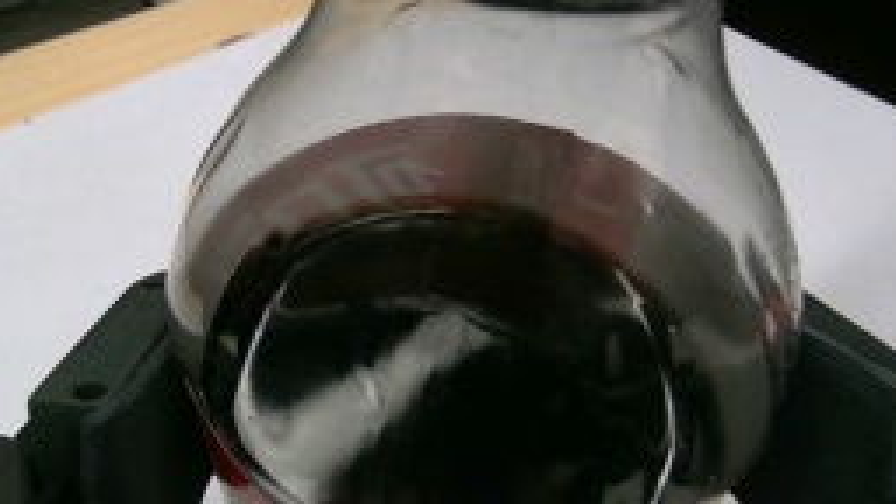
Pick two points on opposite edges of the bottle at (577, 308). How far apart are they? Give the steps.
Actual span ≈ 6.4 cm
Opposite edges: (173, 308), (799, 308)
Span in pixels = 799 - 173 = 626 px
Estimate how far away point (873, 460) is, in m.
0.08
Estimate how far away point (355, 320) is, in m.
0.07
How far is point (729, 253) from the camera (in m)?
0.07
